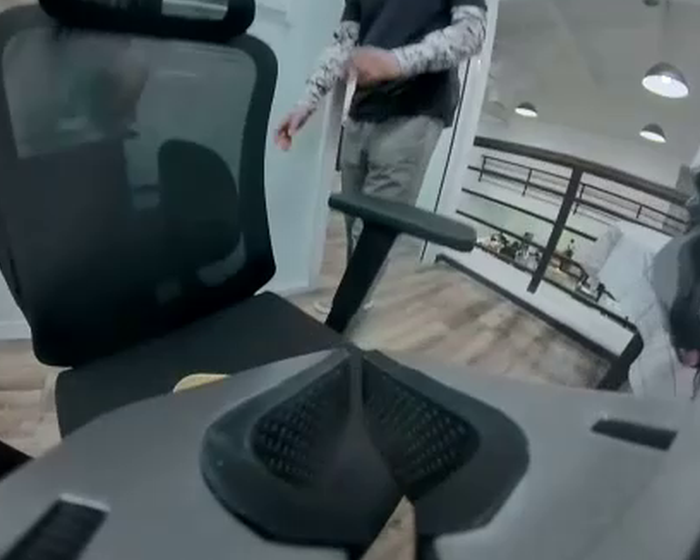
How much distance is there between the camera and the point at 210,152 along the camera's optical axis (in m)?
0.390

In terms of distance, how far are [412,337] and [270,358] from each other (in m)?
0.865

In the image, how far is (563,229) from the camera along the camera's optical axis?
4.143ft

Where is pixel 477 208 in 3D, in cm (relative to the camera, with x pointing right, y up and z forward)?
(100.9, 53.5, 184.4)

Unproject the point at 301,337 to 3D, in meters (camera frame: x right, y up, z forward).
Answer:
(-0.093, -0.111, 0.496)

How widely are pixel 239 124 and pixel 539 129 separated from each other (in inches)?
289.03

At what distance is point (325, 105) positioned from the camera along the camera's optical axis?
893mm

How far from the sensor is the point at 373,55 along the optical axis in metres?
0.458

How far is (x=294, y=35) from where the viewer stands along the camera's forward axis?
2.209 ft

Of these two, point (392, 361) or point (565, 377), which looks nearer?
point (392, 361)

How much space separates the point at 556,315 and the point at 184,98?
1932 millimetres

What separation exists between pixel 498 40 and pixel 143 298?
20.739ft

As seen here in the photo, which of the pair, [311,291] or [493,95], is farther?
[493,95]

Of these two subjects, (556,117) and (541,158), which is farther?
(556,117)

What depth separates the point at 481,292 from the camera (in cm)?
161.5

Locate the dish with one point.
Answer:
[201, 383]

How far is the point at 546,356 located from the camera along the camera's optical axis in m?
1.136

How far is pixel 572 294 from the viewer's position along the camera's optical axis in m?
1.423
